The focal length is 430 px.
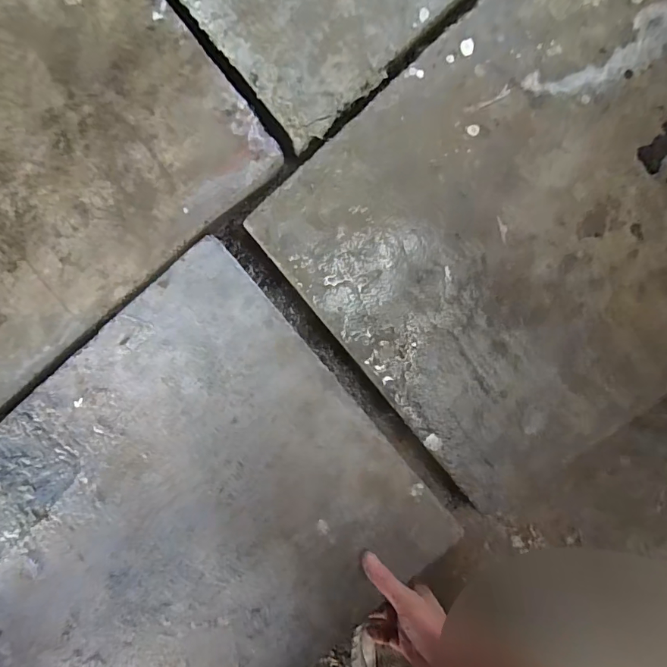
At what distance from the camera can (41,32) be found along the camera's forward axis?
397 mm

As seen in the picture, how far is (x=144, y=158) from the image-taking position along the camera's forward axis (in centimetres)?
41.0

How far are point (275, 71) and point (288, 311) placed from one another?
22.0 cm

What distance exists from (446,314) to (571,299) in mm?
116

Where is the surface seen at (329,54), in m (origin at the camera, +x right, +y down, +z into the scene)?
(-0.010, -0.246, 0.435)

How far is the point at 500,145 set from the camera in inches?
17.81

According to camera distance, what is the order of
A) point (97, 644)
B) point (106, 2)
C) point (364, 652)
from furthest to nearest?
point (364, 652)
point (106, 2)
point (97, 644)

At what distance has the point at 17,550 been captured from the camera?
354 millimetres

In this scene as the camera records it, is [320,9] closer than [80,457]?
No

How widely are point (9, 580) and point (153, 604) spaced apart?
0.144 m

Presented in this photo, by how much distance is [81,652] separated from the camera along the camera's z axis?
0.356 meters

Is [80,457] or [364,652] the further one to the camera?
[364,652]

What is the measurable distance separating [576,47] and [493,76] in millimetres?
72

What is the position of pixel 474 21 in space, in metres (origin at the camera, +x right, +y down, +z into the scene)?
(0.117, -0.268, 0.451)

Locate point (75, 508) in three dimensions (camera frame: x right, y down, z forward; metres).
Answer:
(-0.251, 0.170, 0.367)

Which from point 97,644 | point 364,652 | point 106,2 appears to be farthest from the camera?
point 364,652

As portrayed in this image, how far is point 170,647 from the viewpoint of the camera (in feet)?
1.217

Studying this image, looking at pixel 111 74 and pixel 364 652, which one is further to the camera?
pixel 364 652

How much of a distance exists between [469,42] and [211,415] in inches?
16.17

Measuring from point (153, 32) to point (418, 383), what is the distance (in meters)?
0.406

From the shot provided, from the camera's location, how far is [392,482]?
1.403 feet

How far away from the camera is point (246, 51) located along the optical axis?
1.390 feet

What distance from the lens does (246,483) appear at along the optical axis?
0.402 m
